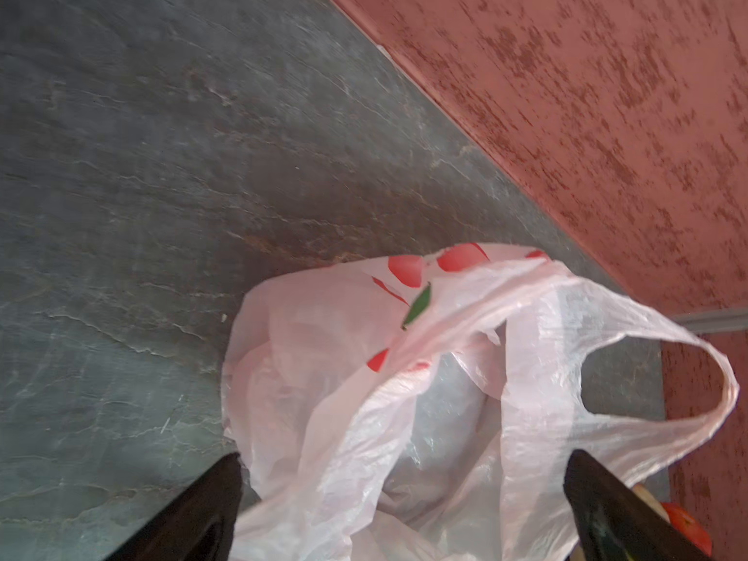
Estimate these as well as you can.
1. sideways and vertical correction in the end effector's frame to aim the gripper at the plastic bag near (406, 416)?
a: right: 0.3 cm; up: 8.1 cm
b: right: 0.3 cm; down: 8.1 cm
b
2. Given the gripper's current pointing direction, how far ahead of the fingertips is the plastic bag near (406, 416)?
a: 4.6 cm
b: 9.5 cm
b
